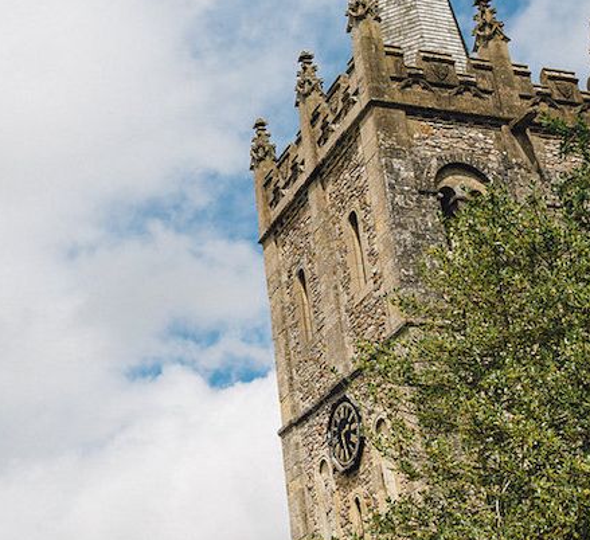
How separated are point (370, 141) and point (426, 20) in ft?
16.5

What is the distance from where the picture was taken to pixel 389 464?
2039 cm

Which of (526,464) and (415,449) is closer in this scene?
(526,464)

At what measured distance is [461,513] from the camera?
13293 millimetres

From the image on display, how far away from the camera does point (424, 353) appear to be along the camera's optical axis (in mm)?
14963

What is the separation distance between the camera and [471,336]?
46.3 ft

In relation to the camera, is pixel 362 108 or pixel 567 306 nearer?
pixel 567 306

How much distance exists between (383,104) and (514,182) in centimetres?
302

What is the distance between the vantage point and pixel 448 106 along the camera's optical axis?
2316cm

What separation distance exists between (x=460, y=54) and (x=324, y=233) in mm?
5385

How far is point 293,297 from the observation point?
2518cm

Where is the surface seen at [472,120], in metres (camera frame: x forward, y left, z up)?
(23.30, -3.55, 3.00)

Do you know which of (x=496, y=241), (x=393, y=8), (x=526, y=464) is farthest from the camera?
(x=393, y=8)

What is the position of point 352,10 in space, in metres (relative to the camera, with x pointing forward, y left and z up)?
(23.76, -1.19, 5.34)

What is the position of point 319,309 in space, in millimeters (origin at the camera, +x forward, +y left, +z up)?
(23956, -494, -806)

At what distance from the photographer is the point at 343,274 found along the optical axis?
2303 cm

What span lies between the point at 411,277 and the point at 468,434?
774cm

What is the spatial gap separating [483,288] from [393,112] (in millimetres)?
8782

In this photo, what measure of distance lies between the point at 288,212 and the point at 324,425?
5241mm

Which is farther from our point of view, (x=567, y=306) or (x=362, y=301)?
(x=362, y=301)

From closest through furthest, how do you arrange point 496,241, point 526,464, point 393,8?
point 526,464 → point 496,241 → point 393,8

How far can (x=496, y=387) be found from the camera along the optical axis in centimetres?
1338

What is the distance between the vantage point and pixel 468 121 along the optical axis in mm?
23270
